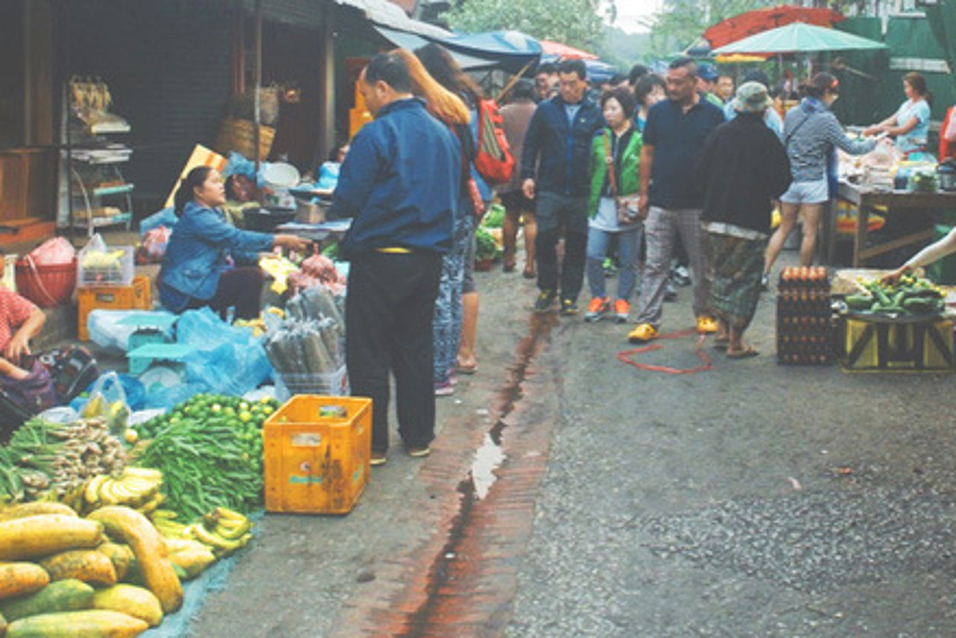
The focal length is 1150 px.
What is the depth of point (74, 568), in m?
4.039
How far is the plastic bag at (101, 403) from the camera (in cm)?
562.1
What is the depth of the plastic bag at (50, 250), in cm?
825.8
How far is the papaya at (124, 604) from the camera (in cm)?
399.2
